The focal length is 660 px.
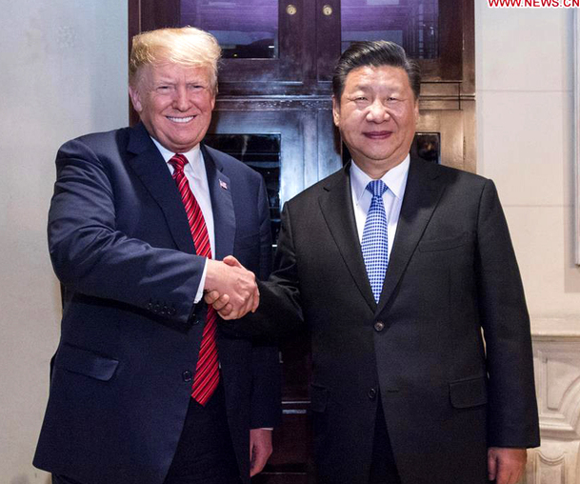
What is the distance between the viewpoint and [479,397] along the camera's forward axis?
1575 millimetres

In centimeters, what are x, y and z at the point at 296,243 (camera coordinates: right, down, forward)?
(2, 0, 179)

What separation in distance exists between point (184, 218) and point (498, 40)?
1.37 m

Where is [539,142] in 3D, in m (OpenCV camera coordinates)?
(0.87, -0.35, 2.29)

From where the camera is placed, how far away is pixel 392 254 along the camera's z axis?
1.61 m

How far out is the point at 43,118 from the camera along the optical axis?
2310mm

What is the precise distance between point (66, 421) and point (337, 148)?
120cm

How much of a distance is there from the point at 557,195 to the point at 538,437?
1.00 m

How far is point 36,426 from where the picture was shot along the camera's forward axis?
2.32 m

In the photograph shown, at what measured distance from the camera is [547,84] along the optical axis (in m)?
2.29

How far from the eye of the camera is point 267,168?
85.7 inches

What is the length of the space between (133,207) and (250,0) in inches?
38.0

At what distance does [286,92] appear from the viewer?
2158mm

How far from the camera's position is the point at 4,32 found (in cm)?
230

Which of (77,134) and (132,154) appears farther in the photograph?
(77,134)

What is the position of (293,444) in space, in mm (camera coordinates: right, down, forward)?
(12, 660, 2136)

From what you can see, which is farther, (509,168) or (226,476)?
(509,168)

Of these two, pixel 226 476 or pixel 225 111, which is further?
pixel 225 111

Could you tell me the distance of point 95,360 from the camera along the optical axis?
1.48 metres

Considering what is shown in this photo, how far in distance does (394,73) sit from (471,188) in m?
0.37

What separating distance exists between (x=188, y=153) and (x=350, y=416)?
79 cm
